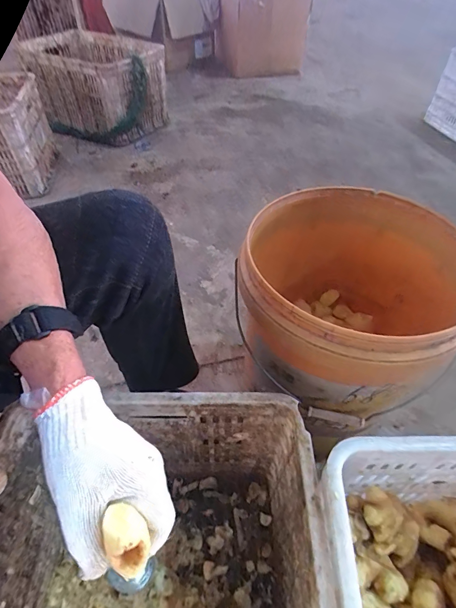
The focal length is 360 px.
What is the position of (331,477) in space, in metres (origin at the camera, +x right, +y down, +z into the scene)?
(0.103, 0.172, 0.356)

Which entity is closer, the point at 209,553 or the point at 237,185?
the point at 209,553

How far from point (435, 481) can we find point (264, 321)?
30.4cm

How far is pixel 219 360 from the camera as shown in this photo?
789 mm

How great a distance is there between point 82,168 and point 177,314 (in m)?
1.19

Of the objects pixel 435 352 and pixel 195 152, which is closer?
pixel 435 352

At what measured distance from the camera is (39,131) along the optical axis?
4.081ft

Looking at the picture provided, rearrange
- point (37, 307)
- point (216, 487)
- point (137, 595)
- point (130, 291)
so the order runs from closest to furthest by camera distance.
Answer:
point (37, 307) → point (130, 291) → point (137, 595) → point (216, 487)

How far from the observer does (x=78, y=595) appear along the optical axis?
1.613 feet

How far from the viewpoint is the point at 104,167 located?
4.780 feet

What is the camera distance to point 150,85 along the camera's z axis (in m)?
1.49

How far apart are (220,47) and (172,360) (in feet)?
7.08

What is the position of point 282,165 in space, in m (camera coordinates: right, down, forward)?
(0.212, -0.543, 1.408)

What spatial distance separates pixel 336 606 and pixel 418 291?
1.527 ft

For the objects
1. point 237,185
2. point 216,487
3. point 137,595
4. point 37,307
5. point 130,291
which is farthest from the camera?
point 237,185

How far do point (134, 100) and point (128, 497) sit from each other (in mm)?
1501

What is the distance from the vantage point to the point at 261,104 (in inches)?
66.87

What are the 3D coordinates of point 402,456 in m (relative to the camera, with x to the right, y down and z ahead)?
(0.189, 0.164, 0.390)

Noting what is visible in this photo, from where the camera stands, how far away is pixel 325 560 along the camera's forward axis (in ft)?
1.05

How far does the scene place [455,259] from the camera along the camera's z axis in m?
0.52

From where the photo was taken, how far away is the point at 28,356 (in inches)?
11.25

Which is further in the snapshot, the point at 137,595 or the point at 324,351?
the point at 137,595

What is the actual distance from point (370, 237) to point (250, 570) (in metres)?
0.55
